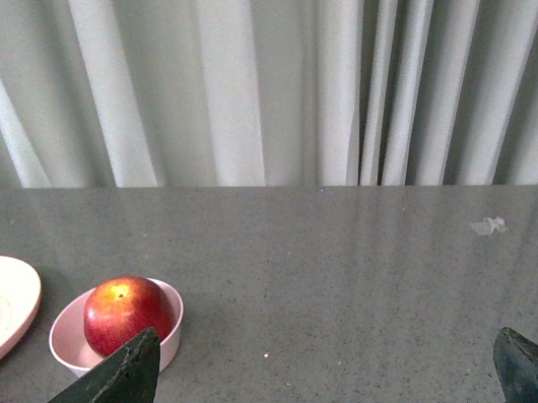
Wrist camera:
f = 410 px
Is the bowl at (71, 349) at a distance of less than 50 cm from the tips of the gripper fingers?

Yes

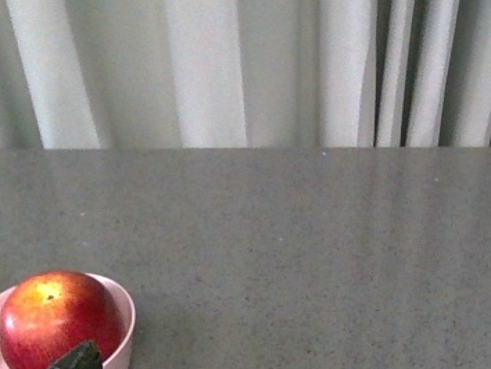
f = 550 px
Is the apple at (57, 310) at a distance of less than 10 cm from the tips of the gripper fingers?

No

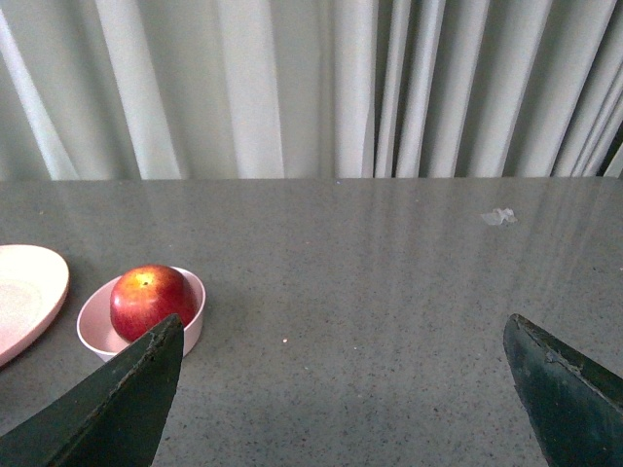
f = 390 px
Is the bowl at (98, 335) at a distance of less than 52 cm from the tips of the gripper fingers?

Yes

